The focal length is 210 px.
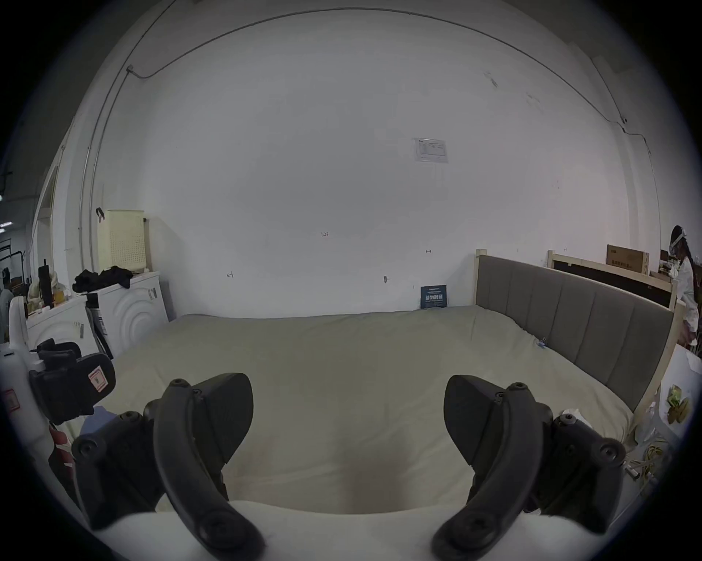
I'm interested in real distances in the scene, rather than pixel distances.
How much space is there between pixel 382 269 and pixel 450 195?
0.631 metres

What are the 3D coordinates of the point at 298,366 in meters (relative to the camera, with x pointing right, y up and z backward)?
(-0.185, -0.302, -0.676)

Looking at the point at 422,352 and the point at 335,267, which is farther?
the point at 335,267

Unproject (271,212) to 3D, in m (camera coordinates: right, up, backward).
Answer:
(-0.469, 0.403, -1.118)

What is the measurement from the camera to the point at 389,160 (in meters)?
1.069

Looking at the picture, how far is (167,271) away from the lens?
46.25 inches

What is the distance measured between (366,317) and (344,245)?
42.0 cm

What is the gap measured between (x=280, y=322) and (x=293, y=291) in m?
0.215

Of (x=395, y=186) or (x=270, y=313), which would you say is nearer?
(x=395, y=186)

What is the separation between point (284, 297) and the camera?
1215 mm

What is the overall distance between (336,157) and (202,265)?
1106 mm

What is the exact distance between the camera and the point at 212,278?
1188mm

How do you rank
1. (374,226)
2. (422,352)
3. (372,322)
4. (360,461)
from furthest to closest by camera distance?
(374,226), (372,322), (422,352), (360,461)

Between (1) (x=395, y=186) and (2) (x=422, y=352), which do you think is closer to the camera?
(2) (x=422, y=352)

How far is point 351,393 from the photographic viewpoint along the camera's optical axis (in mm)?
540

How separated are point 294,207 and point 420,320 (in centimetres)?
92.6

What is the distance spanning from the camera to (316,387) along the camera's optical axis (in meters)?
0.568

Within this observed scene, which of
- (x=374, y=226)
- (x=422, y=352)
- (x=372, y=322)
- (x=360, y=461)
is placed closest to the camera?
(x=360, y=461)

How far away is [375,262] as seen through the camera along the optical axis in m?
1.188

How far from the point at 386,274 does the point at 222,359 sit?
95.1 centimetres

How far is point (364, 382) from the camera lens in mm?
583

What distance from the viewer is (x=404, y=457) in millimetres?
321

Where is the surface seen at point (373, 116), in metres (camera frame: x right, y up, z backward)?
(0.135, 1.002, -1.005)
